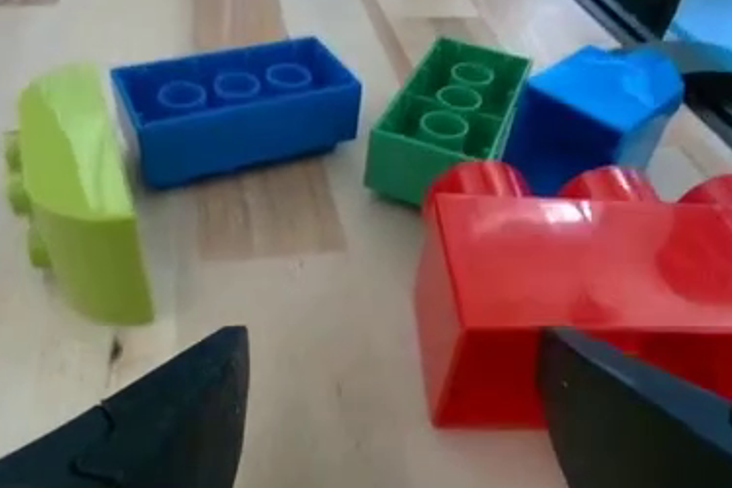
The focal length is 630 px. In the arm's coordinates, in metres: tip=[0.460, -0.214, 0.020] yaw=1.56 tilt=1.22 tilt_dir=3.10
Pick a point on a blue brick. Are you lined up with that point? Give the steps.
Blue brick: pixel (231, 110)
Spot straight below the gripper: (387, 442)
Error right in the image ≈ -0.041 m
Error up in the image ≈ 0.079 m
Image right, in the arm's axes = (cos(yaw), sin(yaw)) = (cos(1.56), sin(1.56)) = (0.011, 1.000)
Image up, in the arm's axes = (-sin(yaw), cos(yaw)) = (-1.000, 0.011)
Move = error right × image right + error up × image up = -0.041 × (0.011, 1.000) + 0.079 × (-1.000, 0.011) = (-0.079, -0.040) m
New position = tip + move = (0.460, -0.214) + (-0.079, -0.040) = (0.381, -0.254) m
Length of the move = √((-0.079)² + (-0.040)²) = 0.089 m
Lined up (within 0.02 m)? 0.089 ≥ 0.02, so no
